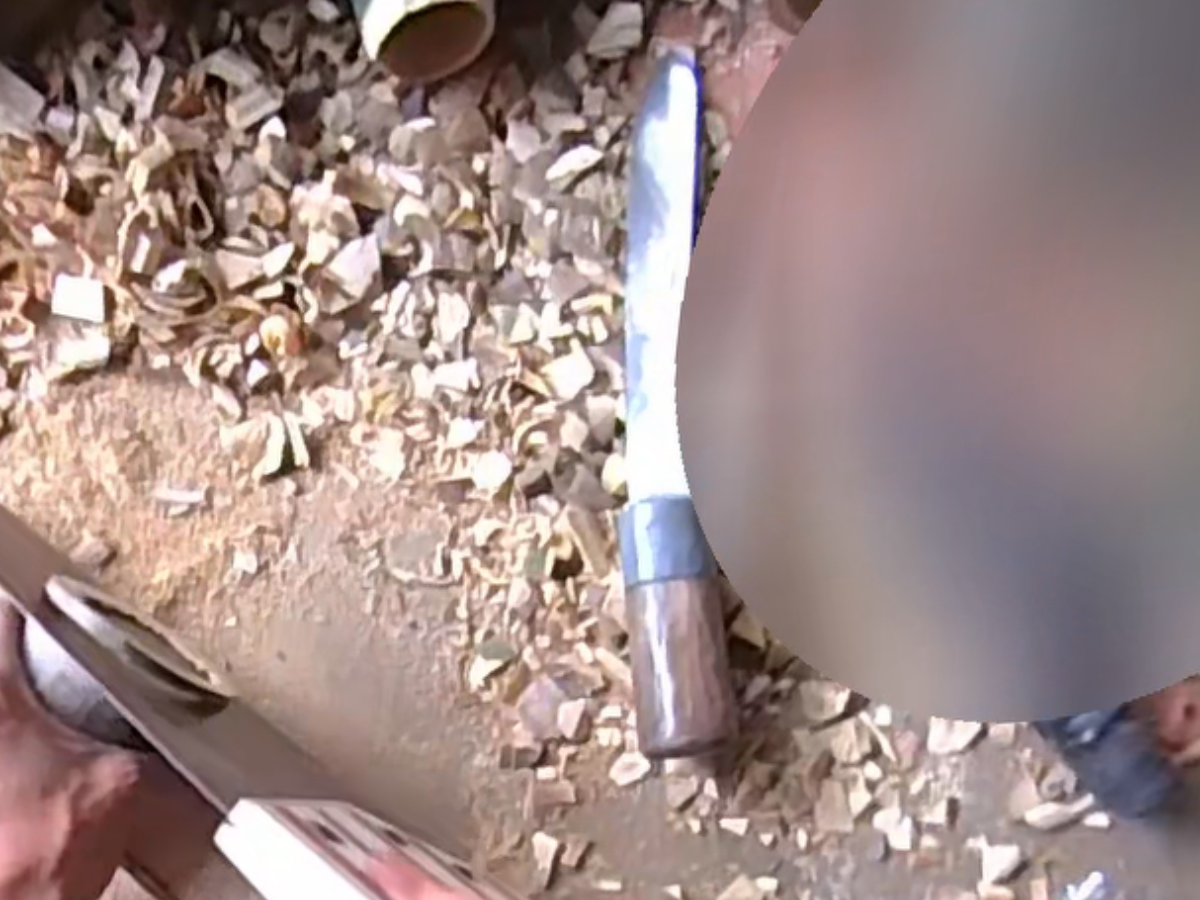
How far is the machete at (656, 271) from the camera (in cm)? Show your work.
Edge pixels: (656, 66), (701, 756)
Physical size ≈ 30.6 cm
Size in the image = √((701 - 656)² + (756 - 66)²) = 691 px
Focal length ≈ 1170 px
Depth = focal length · physical size / size in the image = 1170 · 30.6 / 691 = 51.8 cm
